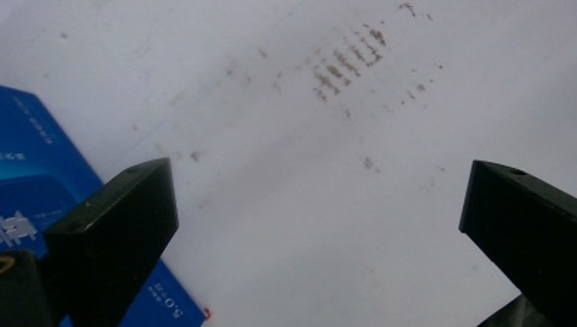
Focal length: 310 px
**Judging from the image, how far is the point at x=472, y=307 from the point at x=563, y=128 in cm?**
16.2 cm

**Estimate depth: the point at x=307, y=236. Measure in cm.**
25.9 cm

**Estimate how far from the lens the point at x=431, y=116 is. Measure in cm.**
25.3 cm

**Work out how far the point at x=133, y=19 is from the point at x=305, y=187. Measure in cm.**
20.2 cm

